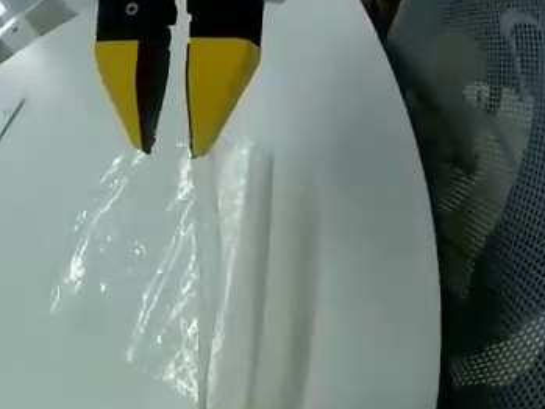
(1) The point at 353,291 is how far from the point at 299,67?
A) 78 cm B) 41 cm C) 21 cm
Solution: C
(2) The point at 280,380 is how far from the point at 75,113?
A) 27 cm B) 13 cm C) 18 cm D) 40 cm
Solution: D
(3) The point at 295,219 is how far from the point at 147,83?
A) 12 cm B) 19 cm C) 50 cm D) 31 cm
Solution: A
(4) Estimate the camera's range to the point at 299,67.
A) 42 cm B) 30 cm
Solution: B
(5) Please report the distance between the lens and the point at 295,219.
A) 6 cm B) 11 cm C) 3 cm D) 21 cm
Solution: D
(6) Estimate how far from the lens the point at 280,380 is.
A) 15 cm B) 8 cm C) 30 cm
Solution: A
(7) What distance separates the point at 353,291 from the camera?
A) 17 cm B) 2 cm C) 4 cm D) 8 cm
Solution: A
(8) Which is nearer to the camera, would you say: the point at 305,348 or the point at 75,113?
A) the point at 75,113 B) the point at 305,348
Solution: B
